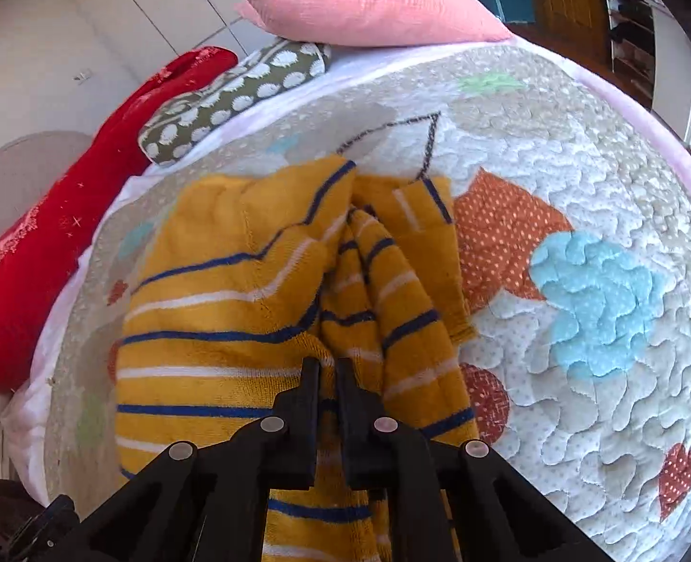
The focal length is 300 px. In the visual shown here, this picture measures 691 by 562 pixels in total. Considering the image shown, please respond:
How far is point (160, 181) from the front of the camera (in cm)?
42.5

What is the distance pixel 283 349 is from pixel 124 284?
1.130ft

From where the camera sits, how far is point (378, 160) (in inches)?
9.42

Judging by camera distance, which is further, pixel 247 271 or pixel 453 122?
pixel 453 122

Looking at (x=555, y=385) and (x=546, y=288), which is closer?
(x=555, y=385)

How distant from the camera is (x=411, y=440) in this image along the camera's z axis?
0.224ft

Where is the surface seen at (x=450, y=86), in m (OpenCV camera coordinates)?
(0.120, -0.214, 0.262)

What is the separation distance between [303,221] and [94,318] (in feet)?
1.305

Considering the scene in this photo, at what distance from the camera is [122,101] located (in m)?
1.384

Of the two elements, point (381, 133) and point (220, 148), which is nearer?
point (381, 133)

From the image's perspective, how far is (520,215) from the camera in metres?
0.161

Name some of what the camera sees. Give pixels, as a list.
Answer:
- quilt (595, 159)

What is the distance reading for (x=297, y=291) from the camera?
13.5 centimetres

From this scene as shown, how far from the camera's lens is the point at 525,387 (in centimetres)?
11.7

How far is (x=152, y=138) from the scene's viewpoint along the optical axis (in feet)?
1.432

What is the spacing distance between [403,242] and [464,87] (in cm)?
22.9

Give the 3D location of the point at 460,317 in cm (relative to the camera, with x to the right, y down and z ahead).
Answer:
(5.9, 1.8, 14.3)

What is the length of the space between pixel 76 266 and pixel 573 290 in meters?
0.883
